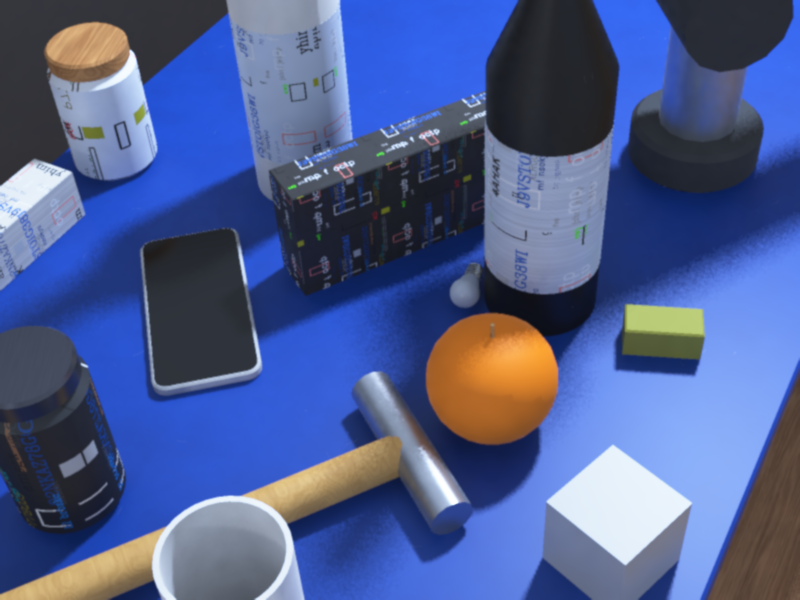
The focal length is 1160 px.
Relative to the camera, the phone @ column 198, row 312 sits at a depth of 78.5 cm.
Measured in 3D, the distance from the block @ column 663, row 331 to the phone @ column 198, row 312 is 30.9 cm.
The actual distance between the jar @ column 54, row 434 and point column 619, row 539 is close to 29.9 cm.
The depth of the block @ column 663, row 331 is 73.2 cm.
distance from point column 657, row 404 to point column 149, row 568 is roughly 32.1 cm
